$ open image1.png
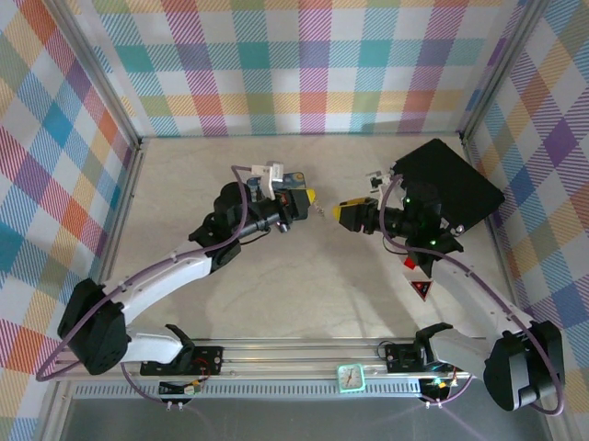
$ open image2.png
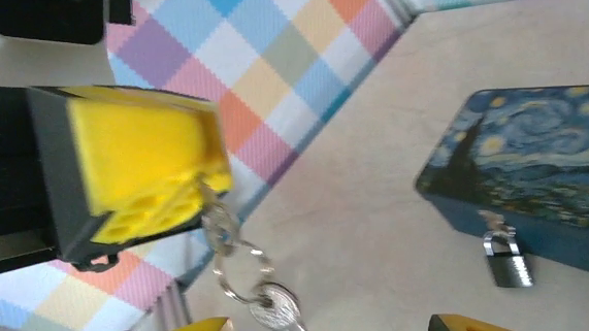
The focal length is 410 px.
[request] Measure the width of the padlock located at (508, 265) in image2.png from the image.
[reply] 0.029 meters
